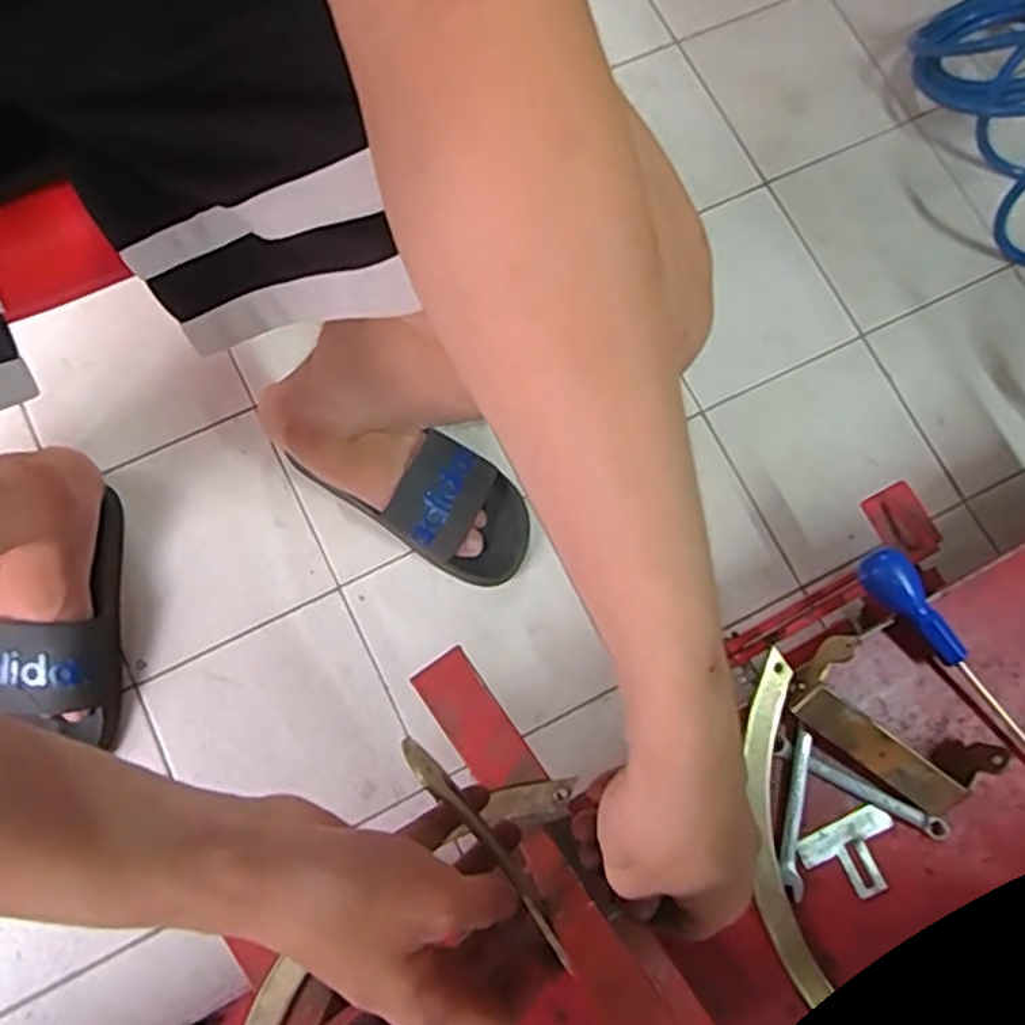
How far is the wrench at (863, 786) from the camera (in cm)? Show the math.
Edges: (779, 738), (934, 839)
Actual size across the view ≈ 12.8 cm
Apparent size = √((934 - 779)² + (839 - 738)²) = 185 px
Focal length ≈ 780 px
Depth = focal length · actual size / apparent size = 780 · 12.8 / 185 = 54.0 cm
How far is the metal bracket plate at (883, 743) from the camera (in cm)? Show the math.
Edges: (815, 650), (942, 817)
Actual size across the view ≈ 14.4 cm
Apparent size = √((942 - 815)² + (817 - 650)²) = 210 px
Depth = focal length · actual size / apparent size = 780 · 14.4 / 210 = 53.5 cm
